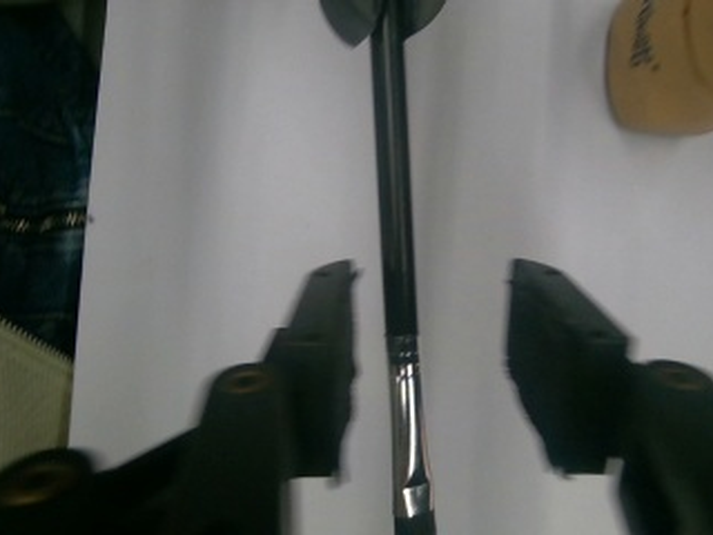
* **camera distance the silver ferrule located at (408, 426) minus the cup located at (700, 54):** -102 millimetres
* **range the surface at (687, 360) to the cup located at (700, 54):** 160 millimetres
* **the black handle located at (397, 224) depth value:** 88 millimetres
